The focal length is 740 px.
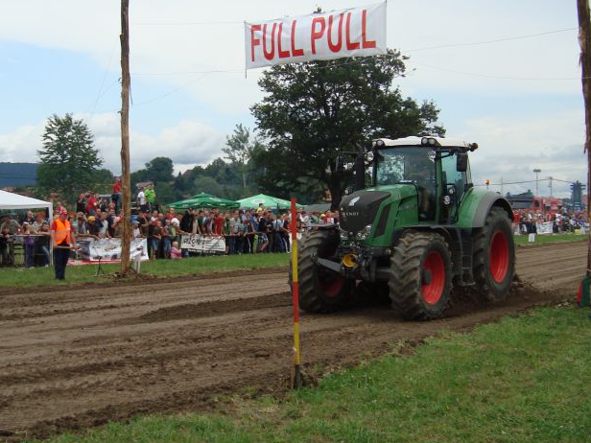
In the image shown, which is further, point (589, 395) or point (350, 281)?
point (350, 281)

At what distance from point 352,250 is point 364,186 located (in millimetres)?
1688

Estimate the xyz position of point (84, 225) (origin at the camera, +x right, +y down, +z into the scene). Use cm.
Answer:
(-666, 14, 2313)

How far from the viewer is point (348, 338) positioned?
9851 mm

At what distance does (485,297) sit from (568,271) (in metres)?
7.53

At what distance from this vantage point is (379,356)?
28.4 ft

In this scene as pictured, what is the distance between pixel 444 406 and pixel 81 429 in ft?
10.3

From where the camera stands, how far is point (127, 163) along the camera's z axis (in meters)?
18.2

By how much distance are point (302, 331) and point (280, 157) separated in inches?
1372

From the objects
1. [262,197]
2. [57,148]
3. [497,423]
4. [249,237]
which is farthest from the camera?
[57,148]

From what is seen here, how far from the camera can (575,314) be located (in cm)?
1192

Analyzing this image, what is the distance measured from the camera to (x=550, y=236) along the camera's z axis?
158 ft

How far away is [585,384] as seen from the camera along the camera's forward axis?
302 inches

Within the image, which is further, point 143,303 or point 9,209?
point 9,209

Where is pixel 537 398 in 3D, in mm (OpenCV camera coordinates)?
(2228, 1629, 7072)

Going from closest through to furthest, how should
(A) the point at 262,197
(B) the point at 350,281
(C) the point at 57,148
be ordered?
(B) the point at 350,281, (A) the point at 262,197, (C) the point at 57,148

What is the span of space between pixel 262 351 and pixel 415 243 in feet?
11.0

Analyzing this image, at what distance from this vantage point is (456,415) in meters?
6.47

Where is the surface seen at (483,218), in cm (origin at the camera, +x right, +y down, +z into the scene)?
(309, -6, 1250)

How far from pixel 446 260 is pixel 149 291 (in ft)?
20.0

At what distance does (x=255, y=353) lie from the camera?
8596mm

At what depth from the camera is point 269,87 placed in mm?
44007

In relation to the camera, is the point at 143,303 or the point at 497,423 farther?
the point at 143,303
